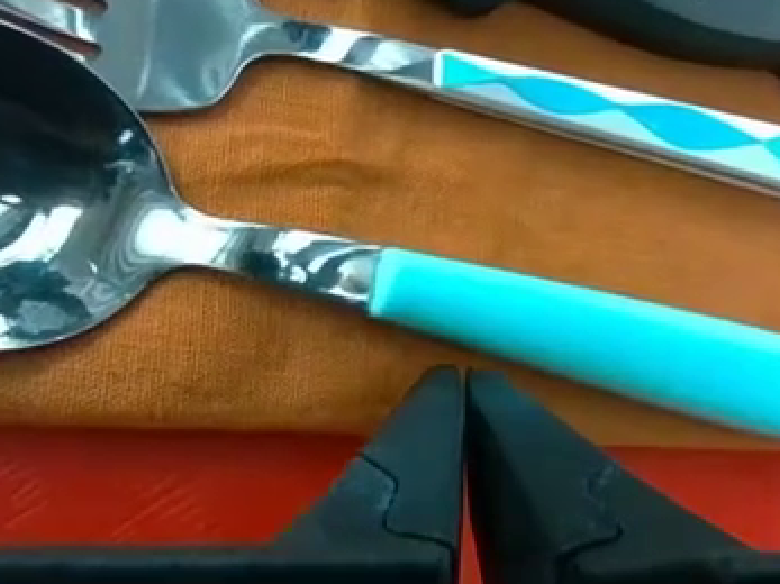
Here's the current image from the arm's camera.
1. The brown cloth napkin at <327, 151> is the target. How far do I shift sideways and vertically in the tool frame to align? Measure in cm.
It's 2.2cm left and 3.6cm up in the gripper's frame.
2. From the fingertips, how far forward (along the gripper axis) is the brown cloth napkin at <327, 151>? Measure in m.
The brown cloth napkin at <327, 151>: 0.014m.
